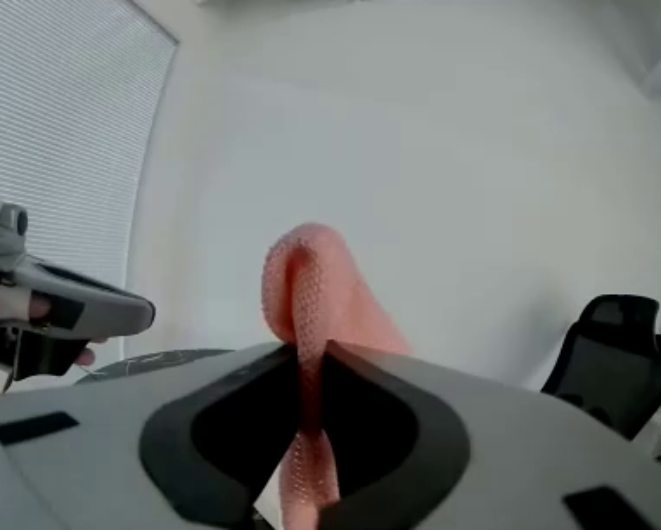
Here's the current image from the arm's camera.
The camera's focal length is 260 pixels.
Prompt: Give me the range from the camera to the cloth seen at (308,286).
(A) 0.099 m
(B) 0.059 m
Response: A

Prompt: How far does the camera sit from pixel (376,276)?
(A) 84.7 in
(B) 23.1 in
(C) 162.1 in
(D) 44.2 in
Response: D

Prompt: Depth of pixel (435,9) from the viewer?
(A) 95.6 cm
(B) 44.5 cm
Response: A

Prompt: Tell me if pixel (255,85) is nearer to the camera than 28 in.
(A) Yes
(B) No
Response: B

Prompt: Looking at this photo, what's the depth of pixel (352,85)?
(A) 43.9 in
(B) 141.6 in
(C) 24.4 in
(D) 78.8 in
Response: A

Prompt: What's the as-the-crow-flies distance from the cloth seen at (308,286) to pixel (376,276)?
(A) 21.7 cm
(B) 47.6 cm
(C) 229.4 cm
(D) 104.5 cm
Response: D

